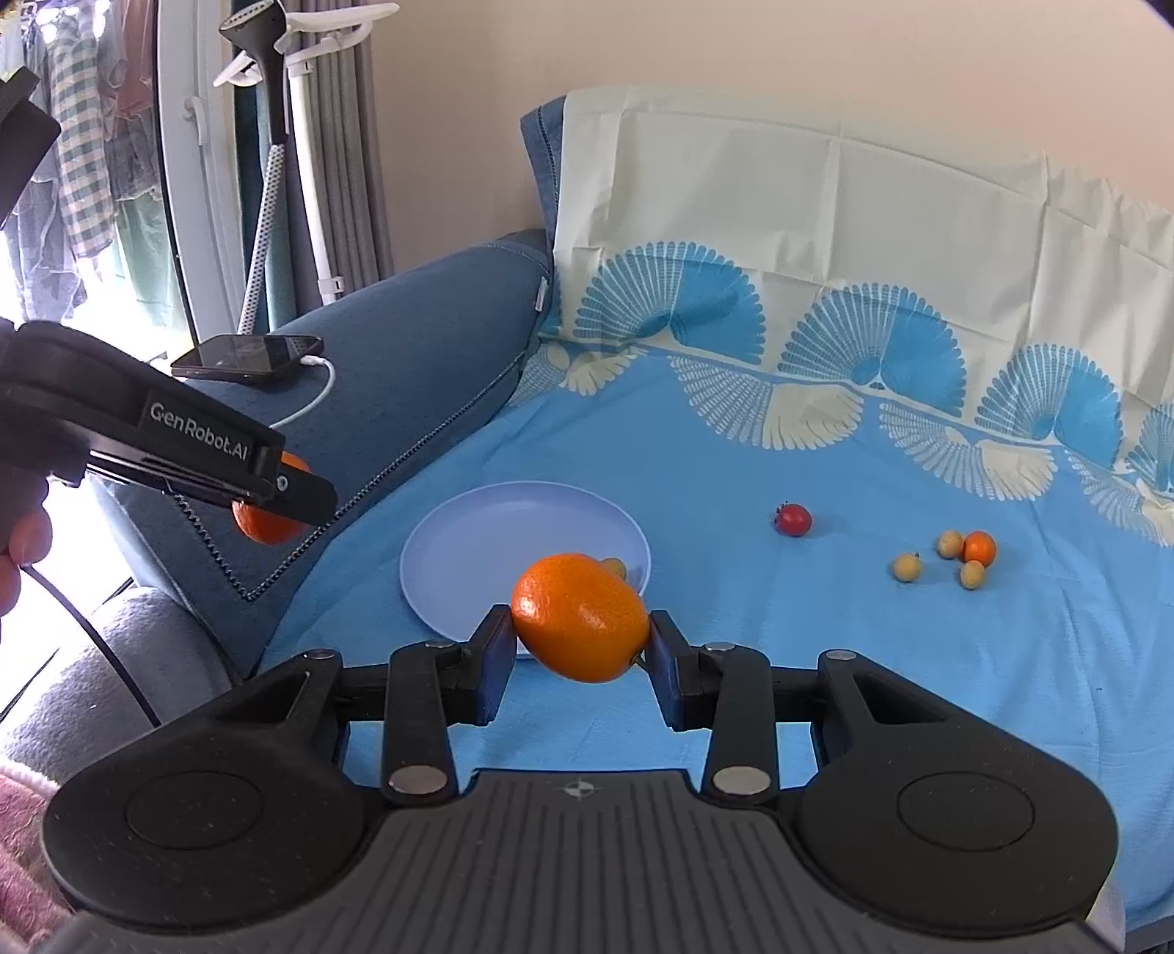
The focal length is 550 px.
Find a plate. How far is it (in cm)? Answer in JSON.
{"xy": [514, 544], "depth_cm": 44.2}
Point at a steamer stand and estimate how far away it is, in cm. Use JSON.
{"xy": [307, 169], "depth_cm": 67.4}
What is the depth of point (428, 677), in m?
0.084
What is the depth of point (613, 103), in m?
0.613
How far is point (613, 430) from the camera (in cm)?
58.0
